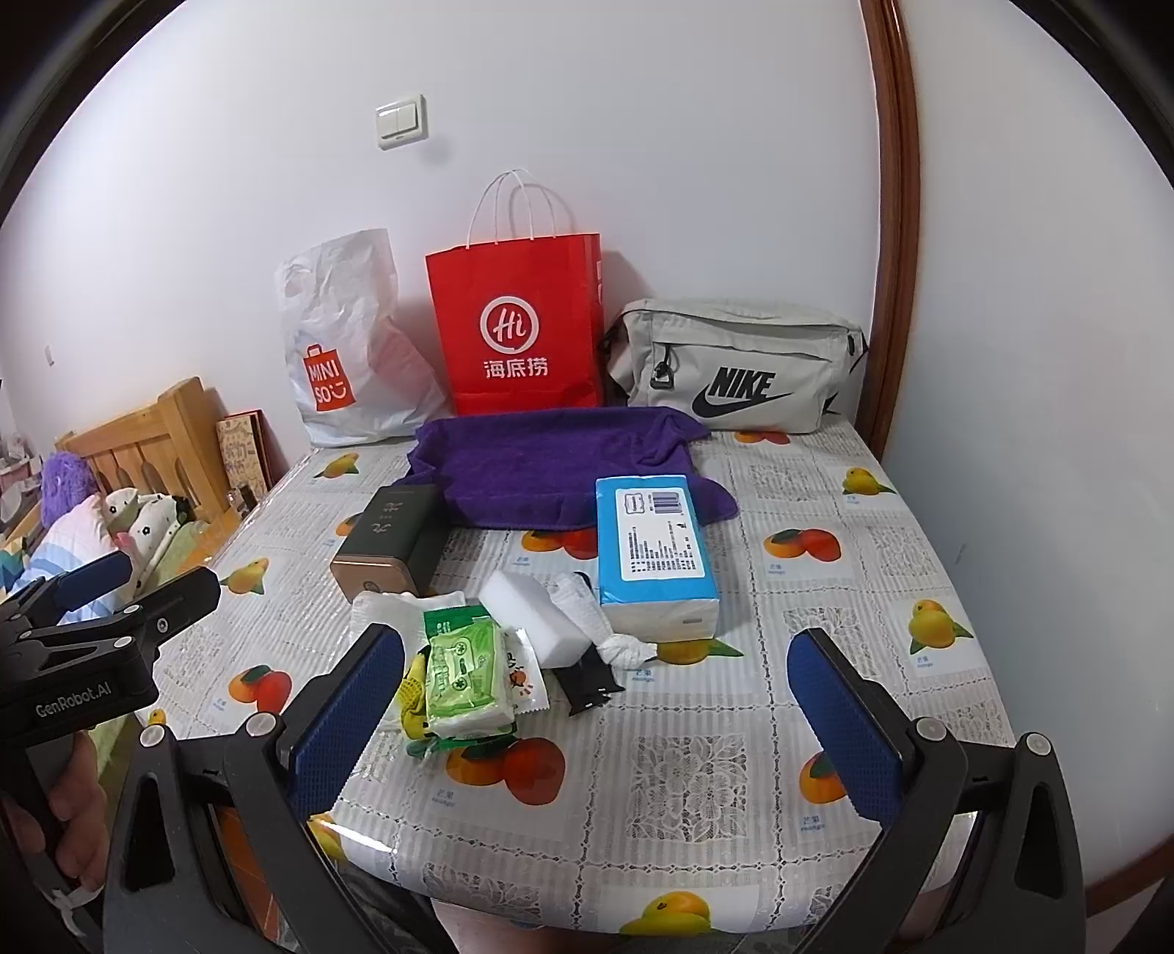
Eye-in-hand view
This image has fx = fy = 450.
If this photo were printed on thin paper and held up to a light, would the blue tissue pack at [654, 551] look to the right or left of the green wipes pack at [464, 676] when seen from the back?
left
After mirroring the image horizontally, which of the two has the smaller x coordinate, the green wipes pack at [464, 676] or the blue tissue pack at [654, 551]?
the blue tissue pack
